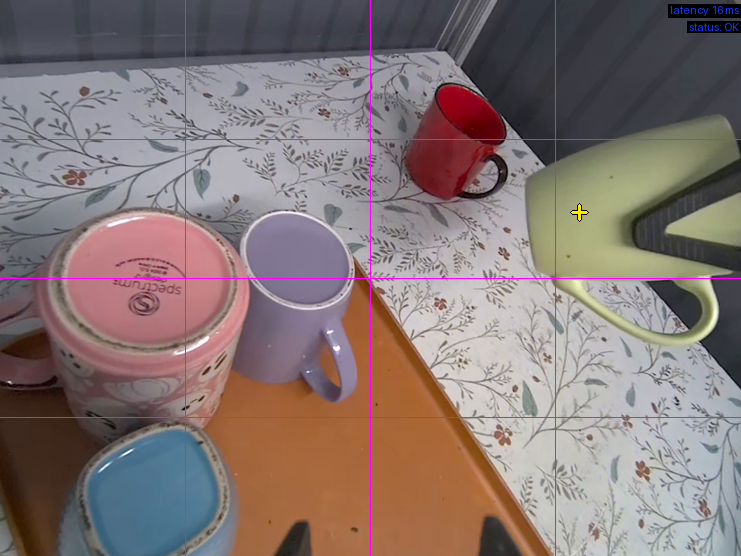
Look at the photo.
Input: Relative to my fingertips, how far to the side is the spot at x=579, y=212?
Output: 0.106 metres to the right
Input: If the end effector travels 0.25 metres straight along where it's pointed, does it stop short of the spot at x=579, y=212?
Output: No
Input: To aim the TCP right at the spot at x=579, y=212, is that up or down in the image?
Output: Up
